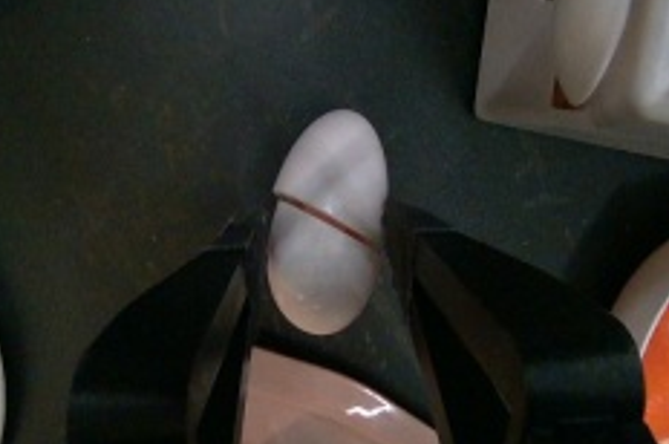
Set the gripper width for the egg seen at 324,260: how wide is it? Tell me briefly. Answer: Maybe 34 mm.
